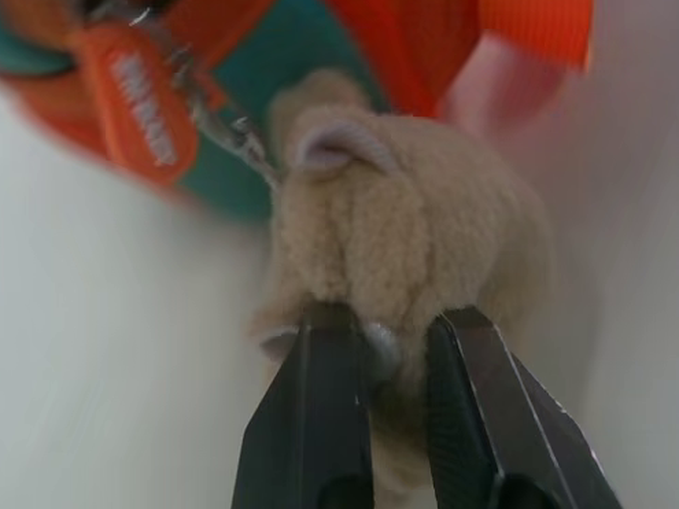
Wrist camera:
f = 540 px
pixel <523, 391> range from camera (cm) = 7
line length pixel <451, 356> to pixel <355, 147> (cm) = 4
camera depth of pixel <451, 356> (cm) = 7
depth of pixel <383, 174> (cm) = 9
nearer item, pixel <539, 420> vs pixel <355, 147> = pixel <539, 420>
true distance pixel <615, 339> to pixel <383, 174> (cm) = 8
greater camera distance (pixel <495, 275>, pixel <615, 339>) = pixel <615, 339>
